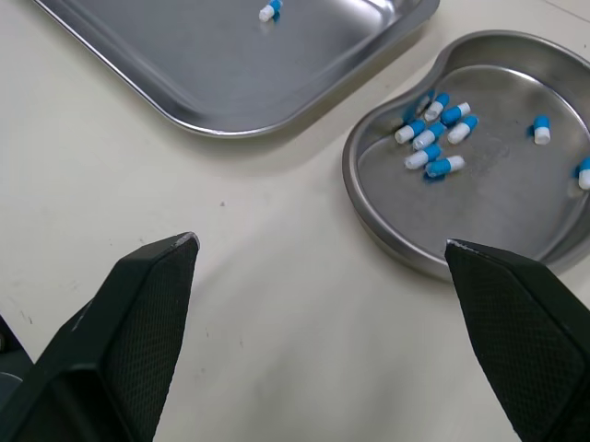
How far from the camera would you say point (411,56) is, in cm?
23.7 centimeters
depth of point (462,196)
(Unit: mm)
188 millimeters
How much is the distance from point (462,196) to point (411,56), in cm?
10.9 centimeters
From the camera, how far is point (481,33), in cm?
21.7 centimeters
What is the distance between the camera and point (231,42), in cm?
23.7 centimeters
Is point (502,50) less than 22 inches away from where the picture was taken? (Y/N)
Y
